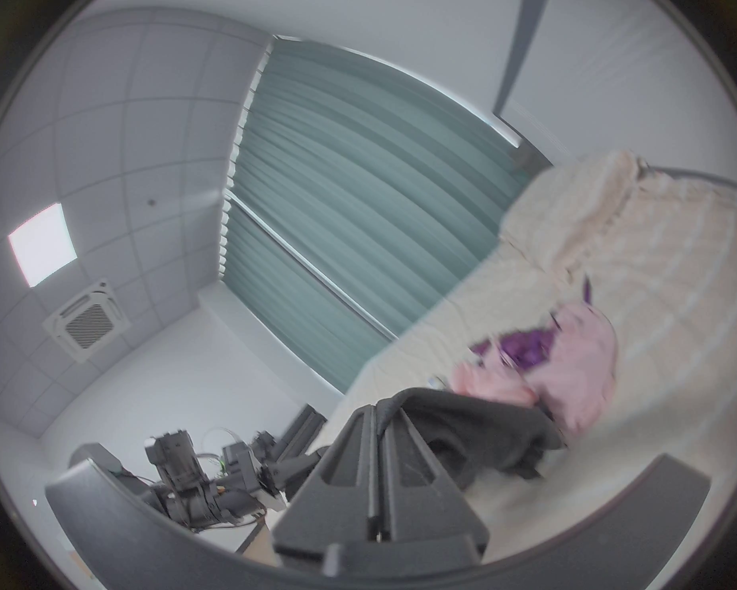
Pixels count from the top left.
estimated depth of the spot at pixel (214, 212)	2.15 m.
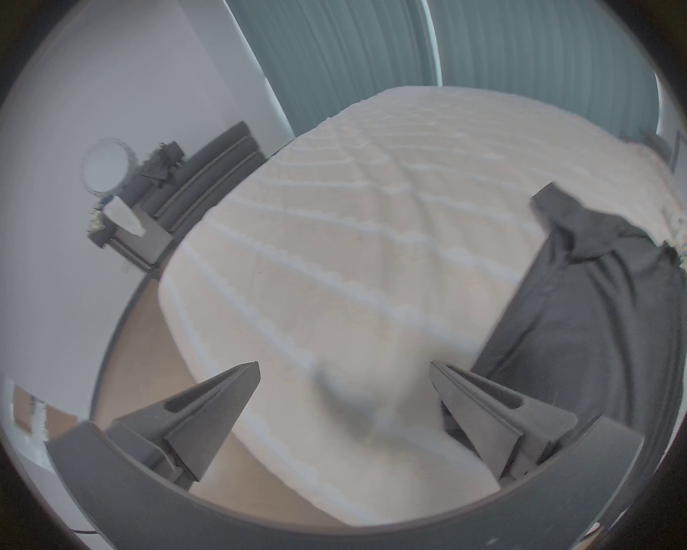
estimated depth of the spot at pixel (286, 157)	0.43 m.
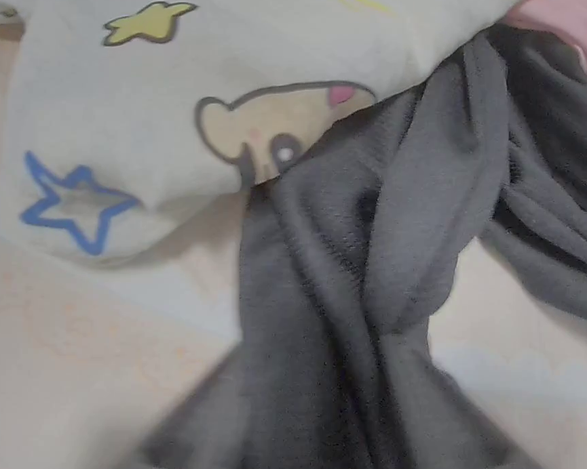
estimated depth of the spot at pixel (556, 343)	0.10 m.
